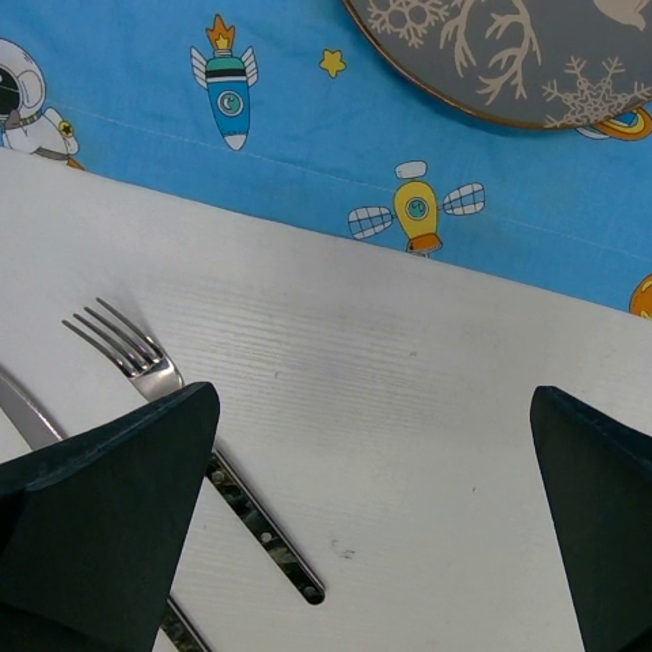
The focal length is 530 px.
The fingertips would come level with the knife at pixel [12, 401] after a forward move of 65 mm.
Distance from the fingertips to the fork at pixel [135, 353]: 180 mm.
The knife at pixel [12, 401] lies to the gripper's left.
